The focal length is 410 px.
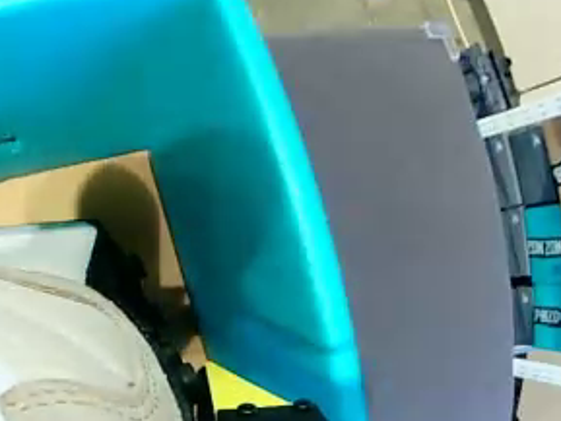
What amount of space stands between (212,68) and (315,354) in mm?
87

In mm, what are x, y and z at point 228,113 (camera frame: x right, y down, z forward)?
(-15, -28, 116)

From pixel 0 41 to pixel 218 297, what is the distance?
0.443ft

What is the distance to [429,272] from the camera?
0.320 metres

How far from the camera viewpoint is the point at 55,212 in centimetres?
19.0

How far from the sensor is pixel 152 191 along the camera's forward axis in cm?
21.7

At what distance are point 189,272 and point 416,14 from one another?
1.766 metres

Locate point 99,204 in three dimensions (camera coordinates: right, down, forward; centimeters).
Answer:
(-9.5, -0.3, 20.2)

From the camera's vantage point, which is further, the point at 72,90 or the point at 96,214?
the point at 96,214

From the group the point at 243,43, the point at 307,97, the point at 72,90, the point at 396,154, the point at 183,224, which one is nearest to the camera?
the point at 243,43

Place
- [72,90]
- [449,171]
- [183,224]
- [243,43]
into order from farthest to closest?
[449,171] → [183,224] → [72,90] → [243,43]

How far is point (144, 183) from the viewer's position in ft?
0.705

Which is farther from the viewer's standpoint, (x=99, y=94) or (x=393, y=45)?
(x=393, y=45)

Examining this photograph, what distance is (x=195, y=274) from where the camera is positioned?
0.660ft

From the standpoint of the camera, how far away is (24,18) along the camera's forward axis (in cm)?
7.8

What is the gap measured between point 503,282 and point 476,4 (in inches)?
79.67

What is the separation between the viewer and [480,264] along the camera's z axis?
355 millimetres

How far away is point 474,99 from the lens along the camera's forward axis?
1.217 meters

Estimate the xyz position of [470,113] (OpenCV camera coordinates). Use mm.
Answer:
(196, -94, 372)

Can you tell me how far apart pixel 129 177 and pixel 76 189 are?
0.097 feet

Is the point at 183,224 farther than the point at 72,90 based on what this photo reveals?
Yes

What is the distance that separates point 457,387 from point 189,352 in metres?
0.262

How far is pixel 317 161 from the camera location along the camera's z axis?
0.278m
